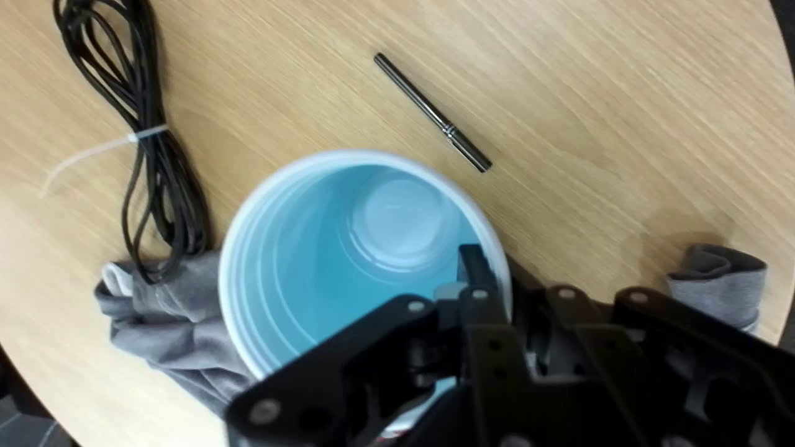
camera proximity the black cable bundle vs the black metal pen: the black metal pen
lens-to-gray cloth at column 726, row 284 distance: 0.340 metres
